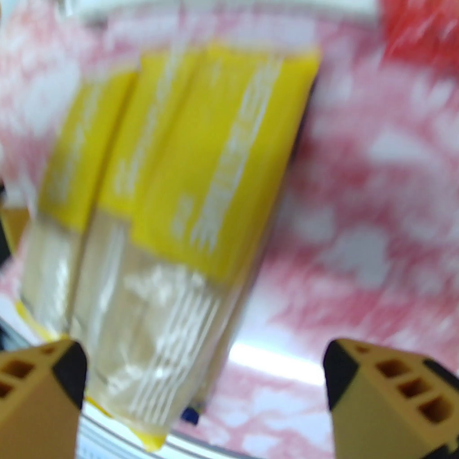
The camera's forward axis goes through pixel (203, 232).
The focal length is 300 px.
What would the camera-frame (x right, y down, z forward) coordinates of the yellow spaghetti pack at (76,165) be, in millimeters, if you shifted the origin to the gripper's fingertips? (-113, -94, 149)
